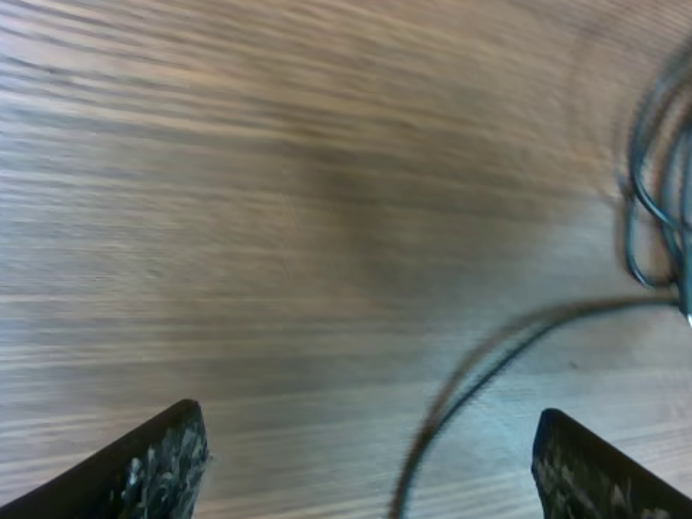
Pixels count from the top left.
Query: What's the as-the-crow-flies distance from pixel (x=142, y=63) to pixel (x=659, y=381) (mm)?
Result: ~263 mm
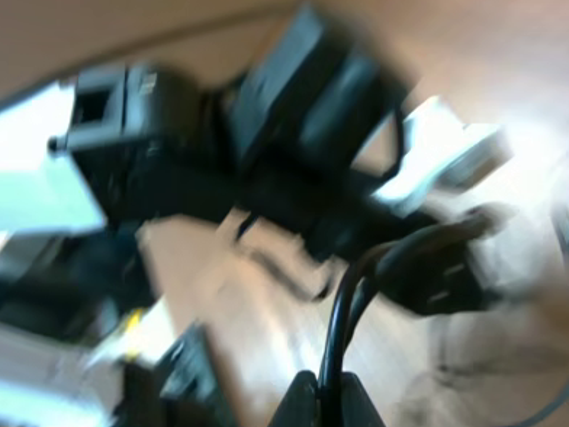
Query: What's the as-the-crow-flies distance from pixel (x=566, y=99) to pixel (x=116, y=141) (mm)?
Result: ~401 mm
